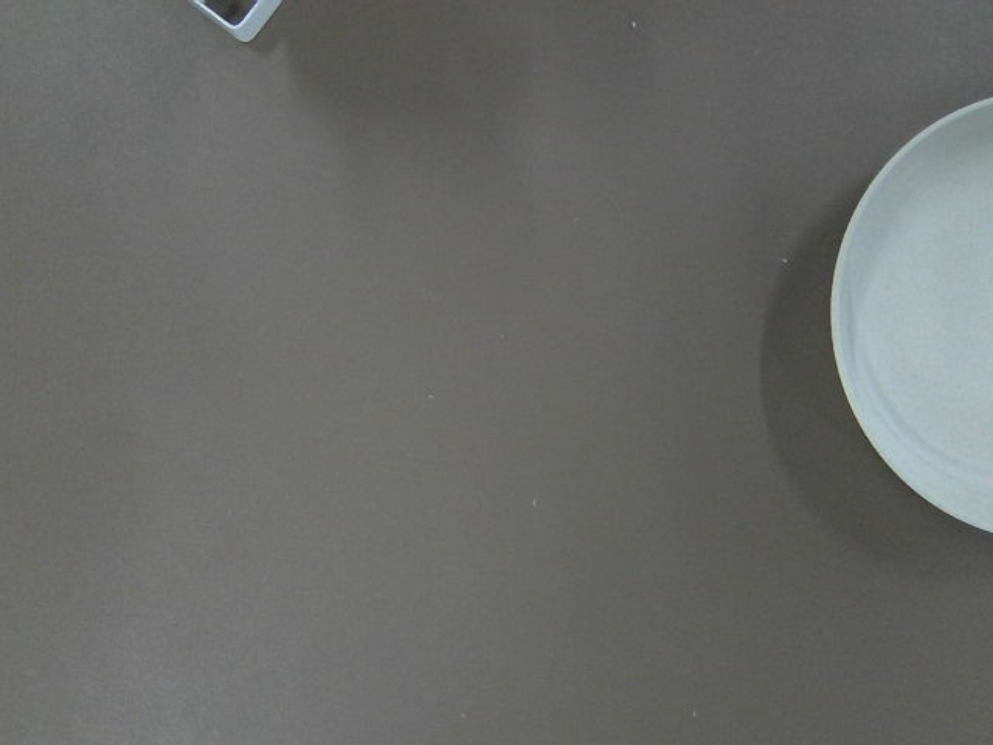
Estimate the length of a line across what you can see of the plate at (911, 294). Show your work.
Actual span ≈ 15.0 cm
Edge pixels: (912, 140), (912, 488)
Span in the image = 488 − 140 = 348 px
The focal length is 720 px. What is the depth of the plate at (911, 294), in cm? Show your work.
Depth = focal length × actual span ÷ span in the image = 720 × 15.0 ÷ 348 = 31.0 cm
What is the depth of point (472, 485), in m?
0.342
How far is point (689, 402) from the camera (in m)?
0.341
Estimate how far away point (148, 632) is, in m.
0.345
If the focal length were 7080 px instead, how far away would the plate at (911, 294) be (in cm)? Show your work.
Depth = focal length × actual span ÷ span in the image = 7080 × 15.0 ÷ 348 = 305.2 cm
